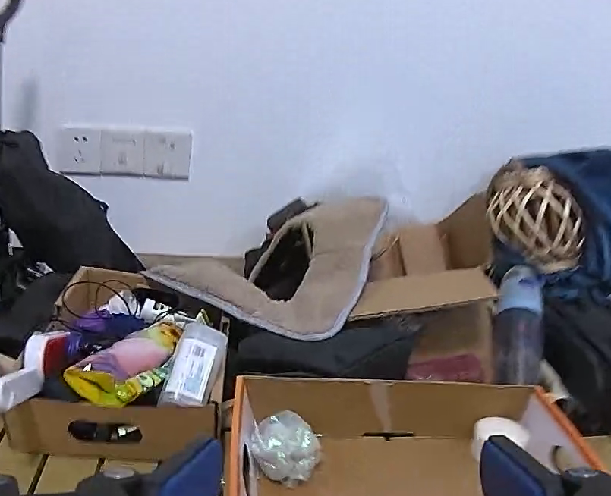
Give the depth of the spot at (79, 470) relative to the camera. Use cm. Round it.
About 48 cm.
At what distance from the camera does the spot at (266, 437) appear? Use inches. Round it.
About 19 in.
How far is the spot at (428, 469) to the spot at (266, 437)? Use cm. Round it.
About 18 cm.
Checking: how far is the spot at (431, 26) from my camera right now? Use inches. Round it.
About 40 in.
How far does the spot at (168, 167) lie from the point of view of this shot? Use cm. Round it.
About 104 cm.
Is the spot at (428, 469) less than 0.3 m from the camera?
No.
